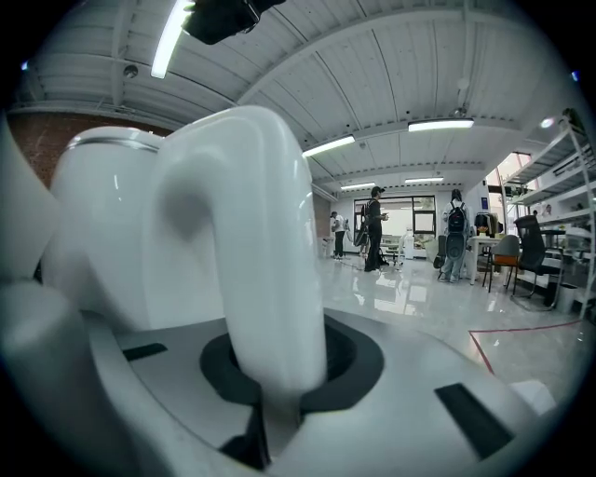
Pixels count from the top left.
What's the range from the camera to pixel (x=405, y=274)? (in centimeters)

251.3 cm

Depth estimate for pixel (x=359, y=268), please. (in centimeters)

316.9 cm

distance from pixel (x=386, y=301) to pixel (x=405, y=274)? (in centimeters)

164.4 cm

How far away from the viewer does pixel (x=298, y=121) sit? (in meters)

2.398 m

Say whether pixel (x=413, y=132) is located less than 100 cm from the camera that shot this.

no

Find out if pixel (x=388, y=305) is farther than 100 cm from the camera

yes

